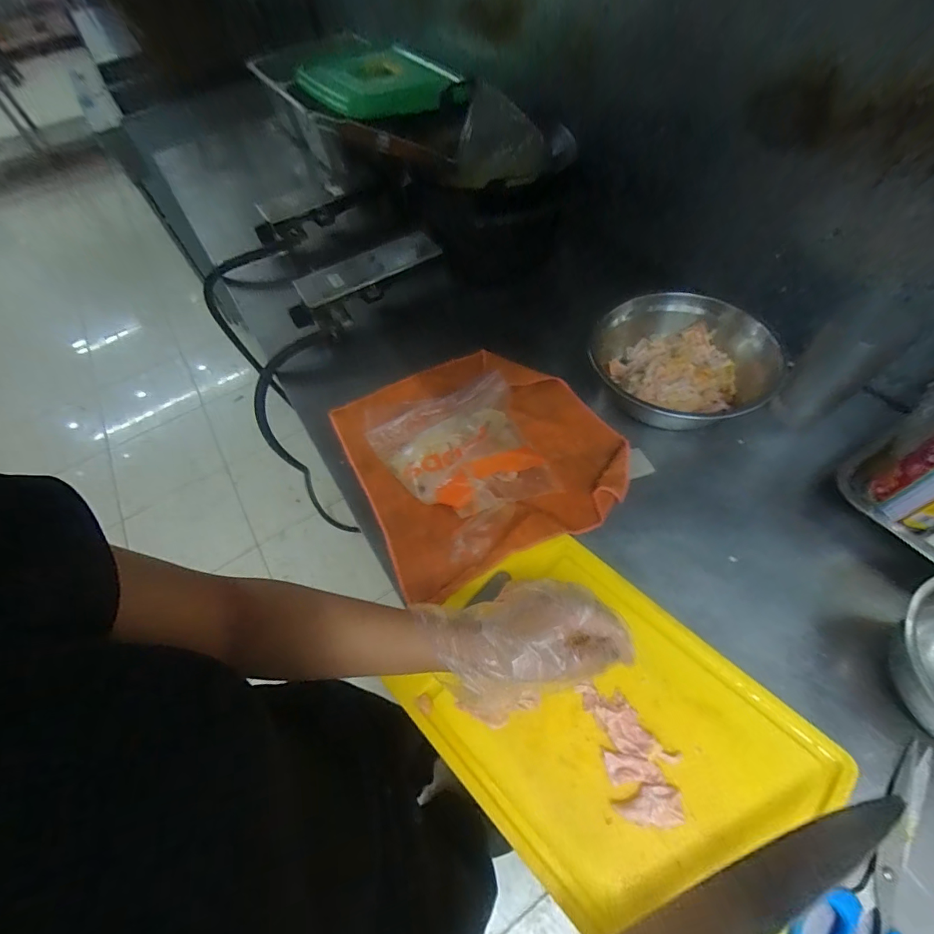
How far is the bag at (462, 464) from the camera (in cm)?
51.9
